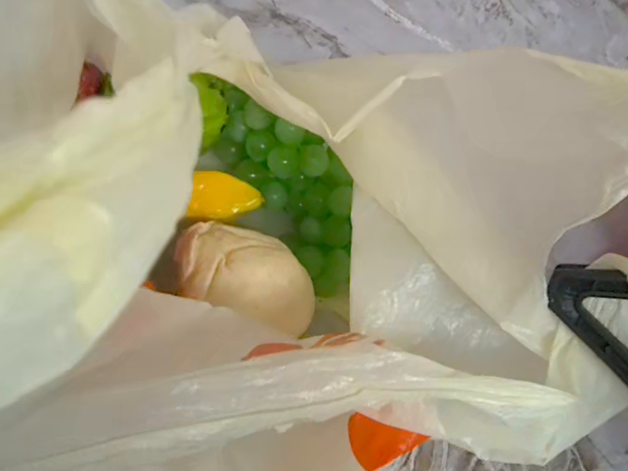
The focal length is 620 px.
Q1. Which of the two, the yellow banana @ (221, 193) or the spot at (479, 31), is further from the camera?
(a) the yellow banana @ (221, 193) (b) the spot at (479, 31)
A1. b

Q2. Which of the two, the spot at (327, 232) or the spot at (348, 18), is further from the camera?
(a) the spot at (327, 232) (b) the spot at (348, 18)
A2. b

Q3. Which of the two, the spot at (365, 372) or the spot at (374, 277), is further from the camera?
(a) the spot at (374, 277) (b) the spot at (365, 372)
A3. a

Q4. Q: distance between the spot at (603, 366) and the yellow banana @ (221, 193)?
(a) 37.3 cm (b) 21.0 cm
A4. b

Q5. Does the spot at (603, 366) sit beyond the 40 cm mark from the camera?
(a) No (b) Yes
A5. a

